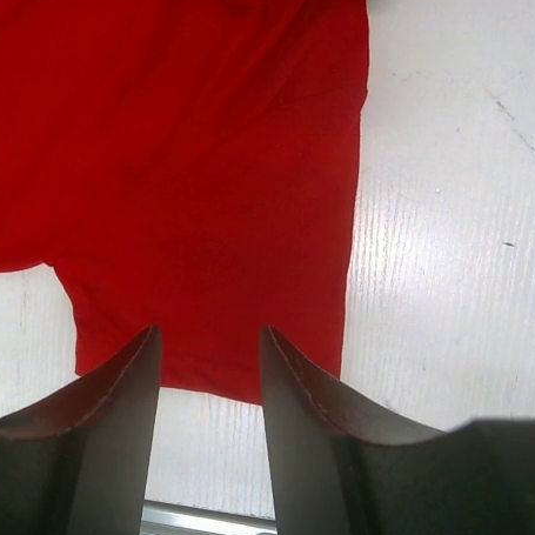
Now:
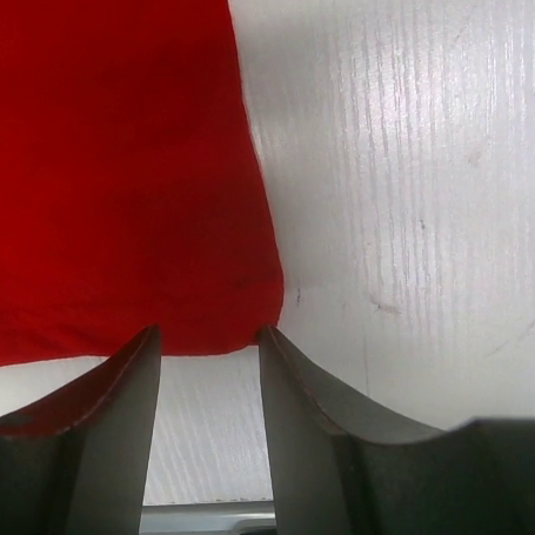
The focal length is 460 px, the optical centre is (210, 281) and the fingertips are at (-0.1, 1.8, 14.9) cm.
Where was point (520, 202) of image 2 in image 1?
[476, 370]
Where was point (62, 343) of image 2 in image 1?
[192, 381]
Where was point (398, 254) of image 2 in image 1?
[406, 381]
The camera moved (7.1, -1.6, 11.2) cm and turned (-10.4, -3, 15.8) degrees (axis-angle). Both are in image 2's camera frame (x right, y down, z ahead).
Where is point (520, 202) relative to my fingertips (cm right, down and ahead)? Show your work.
In image 1: (476, 370)
Lens distortion: small
Without the rotation = (476, 370) rotated by (10.4, 3, -15.8) degrees = (511, 207)
Shift in x = 511 - 520 = -9 px, too small to triangulate
Estimated depth: about 13.9 cm
Right of the camera = (x - centre x) * depth / focal length = (520 - 210) * 13.9 / 460 = 9.4 cm
Down from the camera = (y - centre y) * depth / focal length = (202 - 281) * 13.9 / 460 = -2.4 cm
From the fingertips = (right, down, depth) - fingertips = (9.4, -2.4, 13.9) - (-0.1, 1.8, 14.9) = (9.5, -4.2, -1.0) cm
Between the fingers? no
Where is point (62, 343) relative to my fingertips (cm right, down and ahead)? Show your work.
In image 1: (192, 381)
Lens distortion: small
Without the rotation = (192, 381) rotated by (10.4, 3, -15.8) degrees = (232, 295)
Shift in x = 232 - 62 = 170 px
Pixels from centre = 232 - 210 = 22 px
Depth = (focal length * move right - pixels from centre * move ahead) / shift = (460 * 7.1 - 22 * 11.2) / 170 = (3266 - 246.4) / 170 = 3019.6 / 170 = 17.8 cm
Right of the camera = (x - centre x) * depth / focal length = (62 - 210) * 17.8 / 460 = -5.7 cm
Down from the camera = (y - centre y) * depth / focal length = (343 - 281) * 17.8 / 460 = 2.4 cm
From the fingertips = (right, down, depth) - fingertips = (-5.7, 2.4, 17.8) - (-0.1, 1.8, 14.9) = (-5.6, 0.6, 2.9) cm
Between the fingers? no
